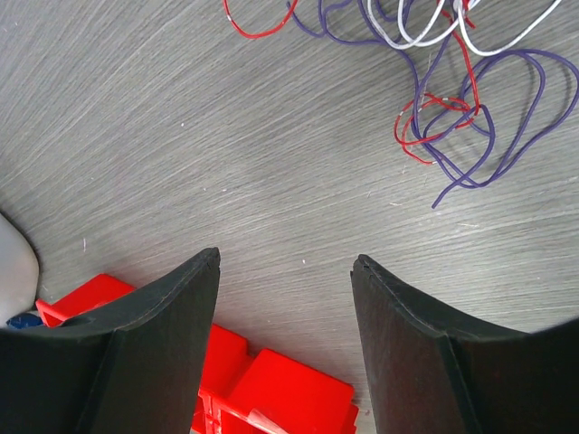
[INFO] estimated 3D distance, the spot at [280, 386] to the spot at [237, 45]: 29 cm
[INFO] the spot at [164, 87] range from camera: 29 cm
[INFO] the spot at [280, 386] camera distance: 33 cm
[INFO] estimated depth of the spot at [355, 360]: 32 cm
[INFO] farther from camera (the spot at [257, 57] vs the spot at [248, 250]): the spot at [248, 250]
[INFO] depth of the spot at [218, 105]: 27 cm
[INFO] the spot at [237, 45] distance from viewpoint: 24 cm
